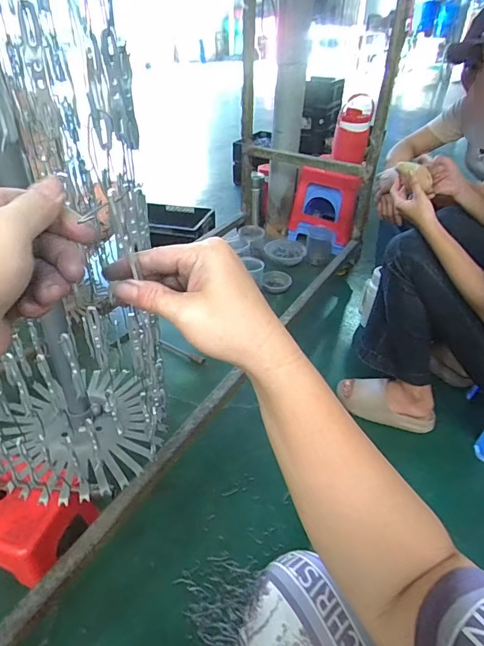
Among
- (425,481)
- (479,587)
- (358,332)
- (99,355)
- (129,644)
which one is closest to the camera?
(479,587)

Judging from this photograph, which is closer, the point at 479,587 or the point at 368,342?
the point at 479,587

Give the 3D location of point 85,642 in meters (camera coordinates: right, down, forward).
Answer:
(-0.254, 0.517, 0.667)

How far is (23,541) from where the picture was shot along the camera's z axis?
2.164 feet

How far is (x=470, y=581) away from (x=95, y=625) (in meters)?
0.668

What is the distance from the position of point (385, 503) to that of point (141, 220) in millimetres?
297

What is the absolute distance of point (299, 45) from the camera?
1.447 metres

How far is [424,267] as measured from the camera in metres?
0.865

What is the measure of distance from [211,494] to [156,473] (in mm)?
190

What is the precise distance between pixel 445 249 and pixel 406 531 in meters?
0.688

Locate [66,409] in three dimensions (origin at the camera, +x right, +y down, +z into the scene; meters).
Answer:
(-0.240, 0.118, 0.561)

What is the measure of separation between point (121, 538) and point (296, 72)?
61.53 inches

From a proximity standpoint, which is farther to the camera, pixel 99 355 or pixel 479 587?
pixel 99 355

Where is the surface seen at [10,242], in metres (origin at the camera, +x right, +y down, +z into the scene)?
(-0.106, -0.037, 0.188)

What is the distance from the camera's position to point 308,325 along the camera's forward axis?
1.443m

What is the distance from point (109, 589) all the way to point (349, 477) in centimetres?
65.2

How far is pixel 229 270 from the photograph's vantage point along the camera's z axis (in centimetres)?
25.6

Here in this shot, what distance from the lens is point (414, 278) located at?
883mm

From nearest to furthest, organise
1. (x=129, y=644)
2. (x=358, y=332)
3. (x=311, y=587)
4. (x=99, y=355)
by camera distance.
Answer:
1. (x=311, y=587)
2. (x=99, y=355)
3. (x=129, y=644)
4. (x=358, y=332)

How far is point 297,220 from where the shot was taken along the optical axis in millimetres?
1880

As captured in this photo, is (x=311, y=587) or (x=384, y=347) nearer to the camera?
(x=311, y=587)

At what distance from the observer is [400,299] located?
0.927m

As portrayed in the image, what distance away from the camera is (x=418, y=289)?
888 mm
